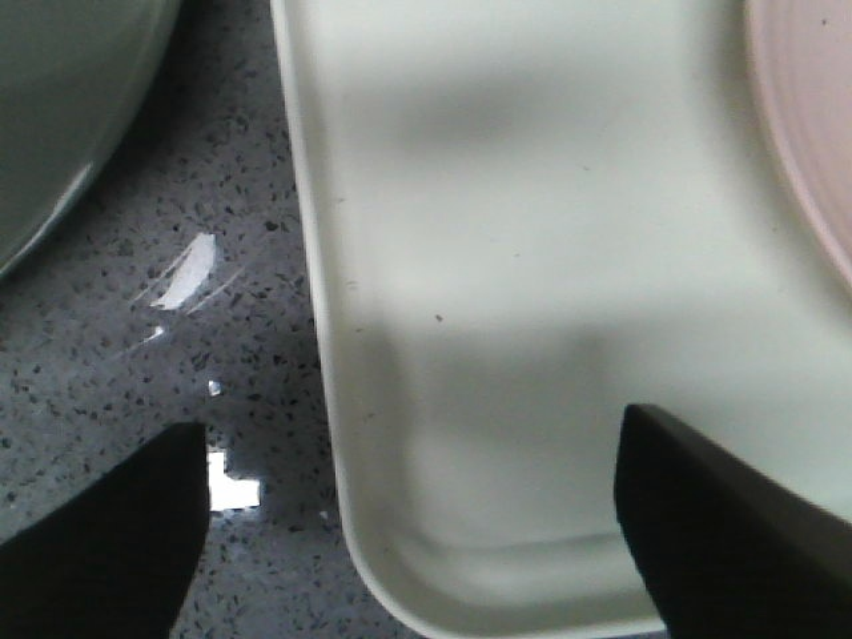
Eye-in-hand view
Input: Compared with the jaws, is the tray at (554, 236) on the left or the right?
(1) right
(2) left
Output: 1
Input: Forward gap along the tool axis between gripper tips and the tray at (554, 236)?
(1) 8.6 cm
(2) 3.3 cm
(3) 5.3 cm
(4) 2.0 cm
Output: 3
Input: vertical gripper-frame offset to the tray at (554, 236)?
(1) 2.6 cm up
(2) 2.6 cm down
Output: 1
